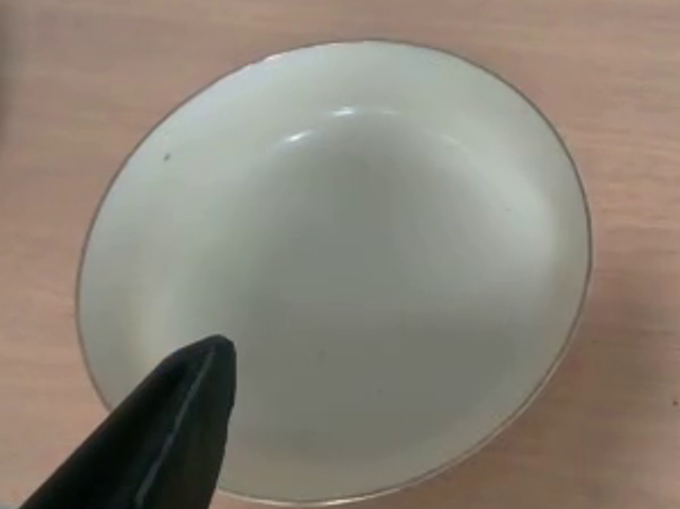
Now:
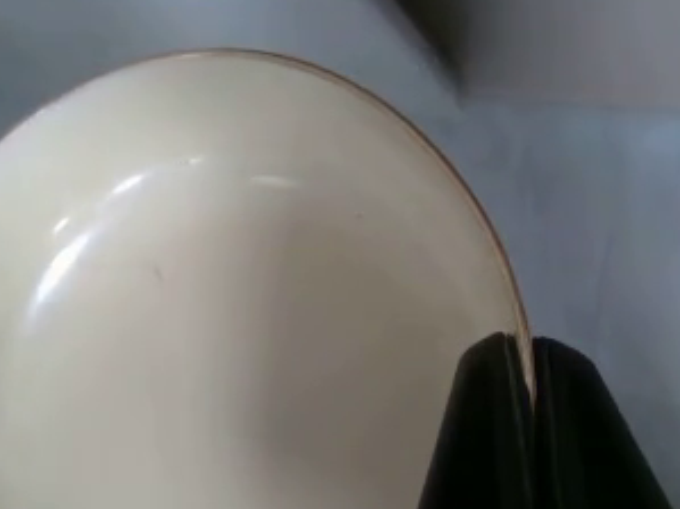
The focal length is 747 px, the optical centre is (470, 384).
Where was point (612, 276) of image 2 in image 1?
out of view
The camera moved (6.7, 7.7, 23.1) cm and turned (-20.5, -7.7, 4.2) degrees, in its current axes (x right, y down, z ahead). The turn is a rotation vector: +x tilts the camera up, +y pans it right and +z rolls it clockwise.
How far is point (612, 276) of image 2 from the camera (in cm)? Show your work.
Match in image 1: out of view, so can't triangulate
Estimated depth ≈ 68.0 cm
